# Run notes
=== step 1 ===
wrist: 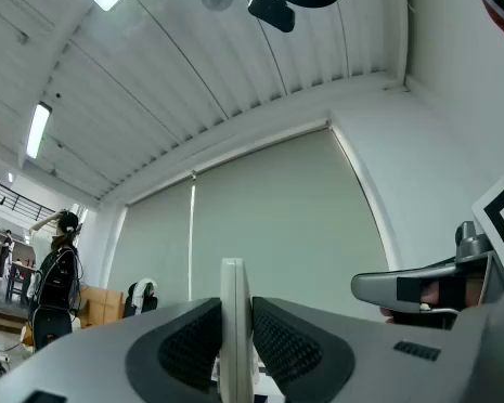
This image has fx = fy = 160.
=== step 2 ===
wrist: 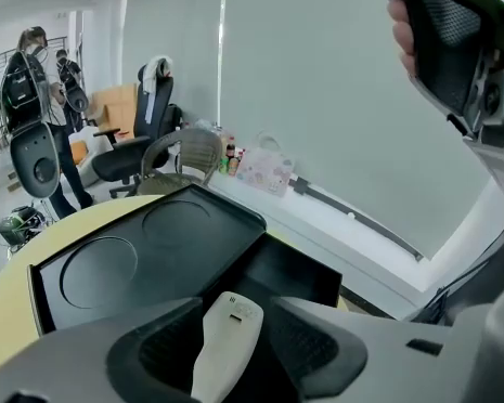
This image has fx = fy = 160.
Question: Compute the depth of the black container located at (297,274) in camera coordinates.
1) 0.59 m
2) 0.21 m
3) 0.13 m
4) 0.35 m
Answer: 2) 0.21 m

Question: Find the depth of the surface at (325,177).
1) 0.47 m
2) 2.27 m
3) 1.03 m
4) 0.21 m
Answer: 3) 1.03 m

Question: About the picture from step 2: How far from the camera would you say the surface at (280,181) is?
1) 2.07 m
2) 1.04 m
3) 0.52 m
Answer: 2) 1.04 m

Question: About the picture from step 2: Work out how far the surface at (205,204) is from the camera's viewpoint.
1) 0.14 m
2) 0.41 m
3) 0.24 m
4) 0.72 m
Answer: 3) 0.24 m

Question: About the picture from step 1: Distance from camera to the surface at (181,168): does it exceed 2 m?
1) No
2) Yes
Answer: 2) Yes

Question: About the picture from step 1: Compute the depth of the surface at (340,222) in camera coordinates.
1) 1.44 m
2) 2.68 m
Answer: 1) 1.44 m

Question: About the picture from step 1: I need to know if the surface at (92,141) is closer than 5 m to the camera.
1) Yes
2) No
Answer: 1) Yes

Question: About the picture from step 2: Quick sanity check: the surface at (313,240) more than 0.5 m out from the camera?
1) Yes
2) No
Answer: 1) Yes

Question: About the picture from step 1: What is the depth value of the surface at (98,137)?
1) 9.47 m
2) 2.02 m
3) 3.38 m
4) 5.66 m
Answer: 2) 2.02 m

